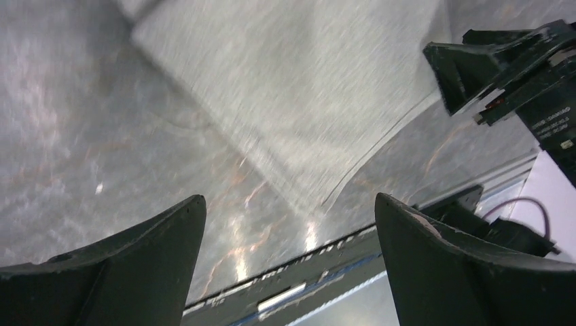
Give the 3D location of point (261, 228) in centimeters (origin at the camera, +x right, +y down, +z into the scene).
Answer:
(-3.3, 6.9, 31.2)

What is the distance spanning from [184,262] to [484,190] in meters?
0.619

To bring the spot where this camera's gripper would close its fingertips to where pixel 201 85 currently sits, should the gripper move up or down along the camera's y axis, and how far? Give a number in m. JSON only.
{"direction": "up", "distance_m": 0.076}

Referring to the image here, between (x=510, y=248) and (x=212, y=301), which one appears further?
(x=510, y=248)

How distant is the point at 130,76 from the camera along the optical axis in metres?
0.191

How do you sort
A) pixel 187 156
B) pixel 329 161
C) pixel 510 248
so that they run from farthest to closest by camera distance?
pixel 510 248 > pixel 329 161 > pixel 187 156

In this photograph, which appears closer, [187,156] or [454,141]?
[187,156]

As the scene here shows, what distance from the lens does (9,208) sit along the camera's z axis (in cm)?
19.0

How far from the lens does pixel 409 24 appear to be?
29.2 cm

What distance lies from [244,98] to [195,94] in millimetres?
39

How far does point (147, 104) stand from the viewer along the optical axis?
0.203 metres

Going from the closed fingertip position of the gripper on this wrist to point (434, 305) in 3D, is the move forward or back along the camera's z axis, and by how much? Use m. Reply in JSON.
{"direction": "back", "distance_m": 0.062}

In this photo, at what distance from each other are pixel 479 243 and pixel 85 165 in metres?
0.230

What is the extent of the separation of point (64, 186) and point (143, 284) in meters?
0.161

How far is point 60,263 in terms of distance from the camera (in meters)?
0.068

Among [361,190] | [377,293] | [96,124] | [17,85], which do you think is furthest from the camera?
[377,293]

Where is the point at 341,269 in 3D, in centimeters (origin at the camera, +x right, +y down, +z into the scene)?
(7.1, 15.5, 42.9)

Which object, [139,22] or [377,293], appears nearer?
[139,22]

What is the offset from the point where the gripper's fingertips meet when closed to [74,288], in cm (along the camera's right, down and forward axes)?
(-4.3, 0.7, -9.0)

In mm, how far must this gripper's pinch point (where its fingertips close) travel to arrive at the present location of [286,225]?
187

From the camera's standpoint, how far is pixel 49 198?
0.651 feet

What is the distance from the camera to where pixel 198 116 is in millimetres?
225

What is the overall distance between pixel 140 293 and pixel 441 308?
8.7cm

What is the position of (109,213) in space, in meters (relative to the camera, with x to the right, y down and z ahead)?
(-0.141, 0.038, 0.223)

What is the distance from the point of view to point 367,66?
287 mm

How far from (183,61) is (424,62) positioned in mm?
258

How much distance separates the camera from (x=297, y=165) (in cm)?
29.6
